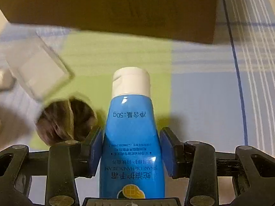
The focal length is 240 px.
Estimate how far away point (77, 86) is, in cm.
27.8
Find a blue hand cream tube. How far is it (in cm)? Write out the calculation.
Location: (130, 132)
Opposite edges: (104, 133), (158, 133)
Span in pixels = 158 - 104 = 54 px
Real span ≈ 3.1 cm
Depth = focal length · real span / span in pixels = 240 · 3.1 / 54 = 13.8 cm
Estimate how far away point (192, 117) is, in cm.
22.8
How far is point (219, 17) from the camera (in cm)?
30.1
